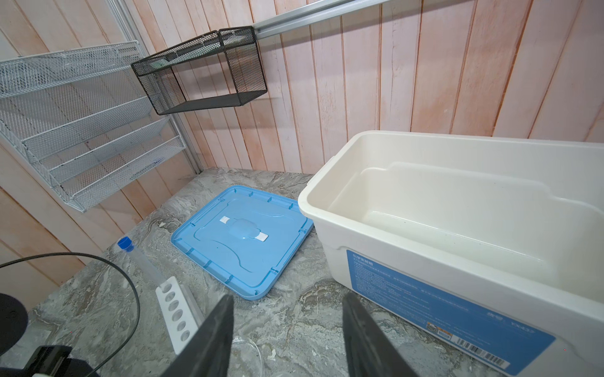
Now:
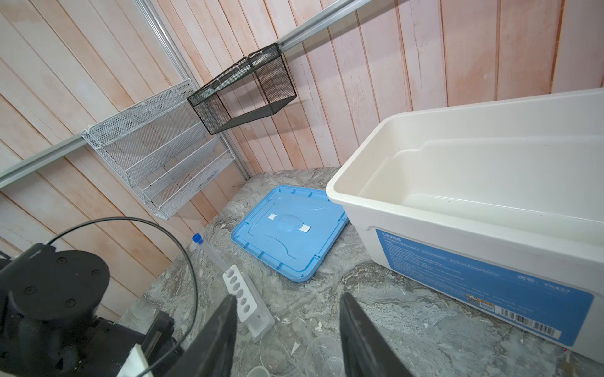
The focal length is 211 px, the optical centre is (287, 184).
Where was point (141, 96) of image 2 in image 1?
[60, 46]
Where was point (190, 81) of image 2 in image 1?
[137, 44]
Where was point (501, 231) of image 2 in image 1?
[489, 272]
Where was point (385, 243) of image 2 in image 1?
[354, 265]
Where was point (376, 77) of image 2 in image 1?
[351, 90]
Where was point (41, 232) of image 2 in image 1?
out of view
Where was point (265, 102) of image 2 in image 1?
[231, 90]
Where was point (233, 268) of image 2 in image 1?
[171, 280]
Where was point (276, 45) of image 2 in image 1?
[252, 29]
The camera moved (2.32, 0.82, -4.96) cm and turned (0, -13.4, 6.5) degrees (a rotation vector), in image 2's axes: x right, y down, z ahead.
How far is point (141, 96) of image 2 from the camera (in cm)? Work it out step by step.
Match in image 1: (60, 46)
Lens distortion: small, but non-square pixels can throw off triangulation
Estimated depth ~ 72.7 cm
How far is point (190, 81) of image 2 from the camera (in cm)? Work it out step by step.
Match in image 1: (137, 44)
Lens distortion: small, but non-square pixels can throw off triangulation
Estimated depth ~ 71.9 cm
